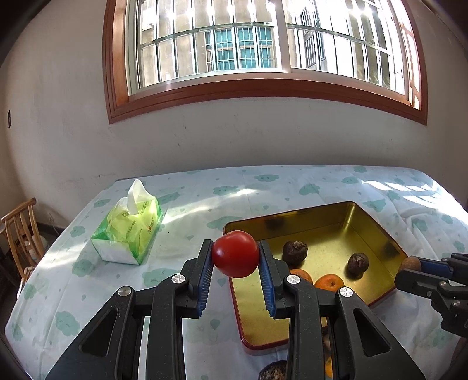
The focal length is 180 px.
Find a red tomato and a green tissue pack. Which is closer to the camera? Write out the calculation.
Red tomato: at (235, 258), depth ≈ 10.1 cm
Green tissue pack: at (129, 231), depth ≈ 24.9 cm
Depths: 10.1 < 24.9
Closer to the camera: red tomato
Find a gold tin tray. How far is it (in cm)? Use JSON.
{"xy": [377, 231], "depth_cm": 21.5}
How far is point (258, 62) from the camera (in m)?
0.642
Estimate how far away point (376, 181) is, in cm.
42.5
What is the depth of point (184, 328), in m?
0.164
